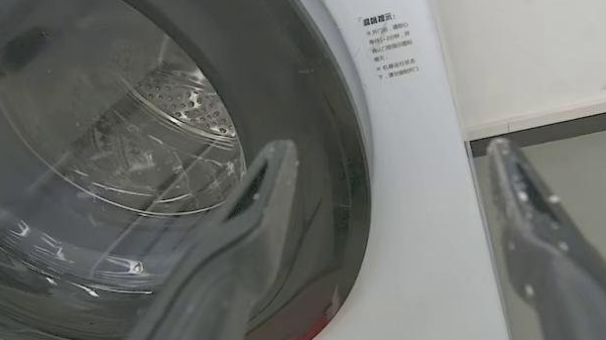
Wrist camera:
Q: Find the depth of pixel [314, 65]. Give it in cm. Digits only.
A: 30
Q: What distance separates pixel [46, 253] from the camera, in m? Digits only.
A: 0.53
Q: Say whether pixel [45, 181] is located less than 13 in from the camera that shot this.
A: no
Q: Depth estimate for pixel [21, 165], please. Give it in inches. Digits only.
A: 21
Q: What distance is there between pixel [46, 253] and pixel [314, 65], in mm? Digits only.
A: 375
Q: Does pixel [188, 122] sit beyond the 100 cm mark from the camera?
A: no
